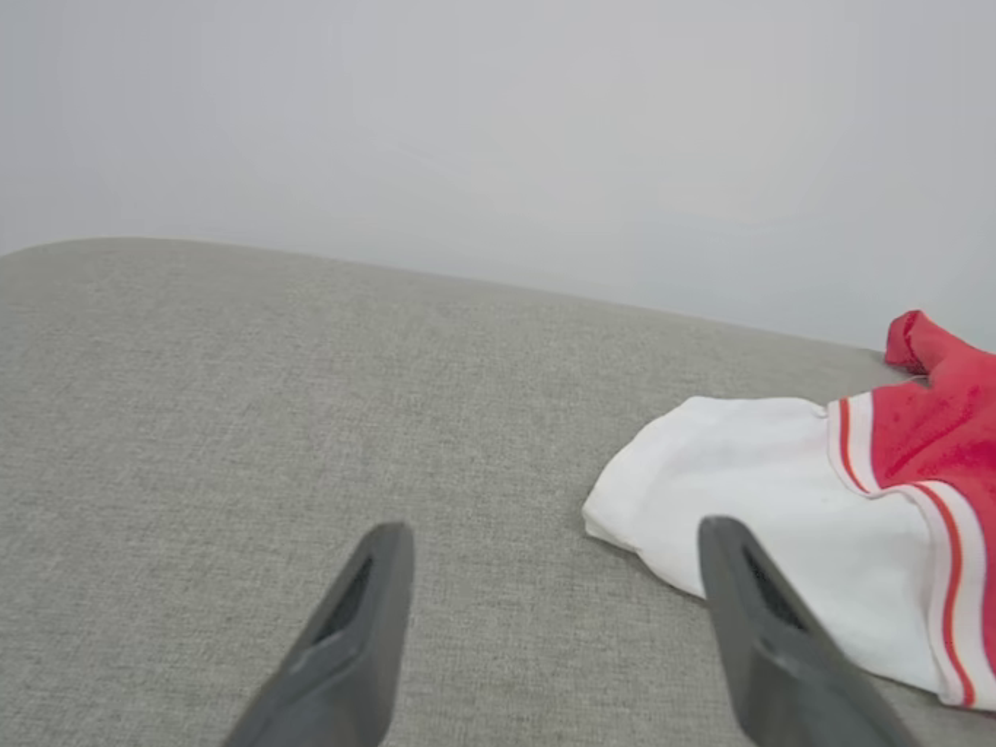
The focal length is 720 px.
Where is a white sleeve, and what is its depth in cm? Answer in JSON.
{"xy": [729, 458], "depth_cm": 26.8}
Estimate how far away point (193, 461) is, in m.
0.26
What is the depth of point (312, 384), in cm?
30.3
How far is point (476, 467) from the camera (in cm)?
27.3
